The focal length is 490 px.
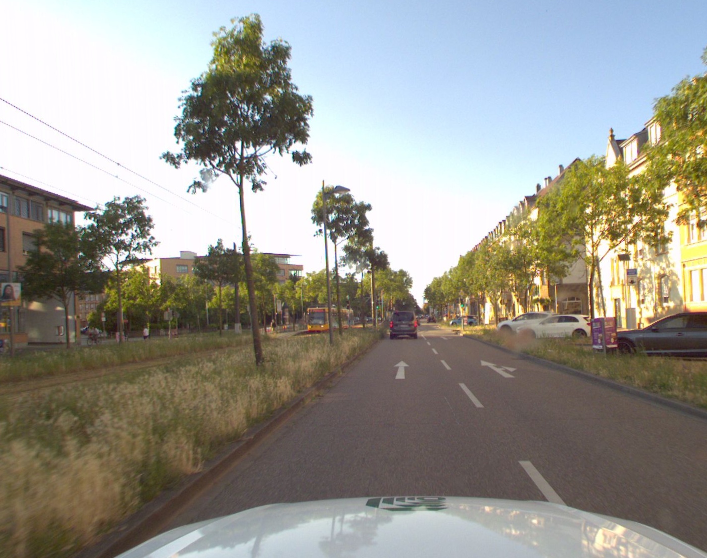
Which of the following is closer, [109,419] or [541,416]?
[109,419]

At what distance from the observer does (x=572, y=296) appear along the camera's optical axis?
64.4m

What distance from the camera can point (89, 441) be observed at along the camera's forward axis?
4772mm

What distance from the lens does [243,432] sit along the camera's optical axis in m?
5.67

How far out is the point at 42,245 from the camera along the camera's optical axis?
38.5 m

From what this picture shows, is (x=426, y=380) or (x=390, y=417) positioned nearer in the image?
(x=390, y=417)

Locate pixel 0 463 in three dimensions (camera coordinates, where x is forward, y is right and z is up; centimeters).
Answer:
(359, -244, -128)

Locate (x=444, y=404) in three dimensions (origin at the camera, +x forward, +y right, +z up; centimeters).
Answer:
(814, 160, -213)

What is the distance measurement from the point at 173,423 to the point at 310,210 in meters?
19.3

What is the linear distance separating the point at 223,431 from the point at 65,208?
52824 mm

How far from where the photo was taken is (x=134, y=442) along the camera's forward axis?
15.3 feet

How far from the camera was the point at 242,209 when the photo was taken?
1133 cm

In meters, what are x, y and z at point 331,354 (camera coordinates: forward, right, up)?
(14.40, -0.55, -2.24)

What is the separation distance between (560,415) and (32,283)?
39932 mm

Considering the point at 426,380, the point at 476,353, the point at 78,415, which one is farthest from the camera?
the point at 476,353

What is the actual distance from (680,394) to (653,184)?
6.34 metres

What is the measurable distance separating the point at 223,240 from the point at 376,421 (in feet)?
110

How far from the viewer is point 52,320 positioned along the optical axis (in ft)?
167

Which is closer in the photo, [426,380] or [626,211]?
[426,380]

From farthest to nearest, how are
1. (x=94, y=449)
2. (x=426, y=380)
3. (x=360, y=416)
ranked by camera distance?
1. (x=426, y=380)
2. (x=360, y=416)
3. (x=94, y=449)

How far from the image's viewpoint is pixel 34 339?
5090 cm

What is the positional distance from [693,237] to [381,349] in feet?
68.4

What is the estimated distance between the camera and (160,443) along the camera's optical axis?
16.4 feet
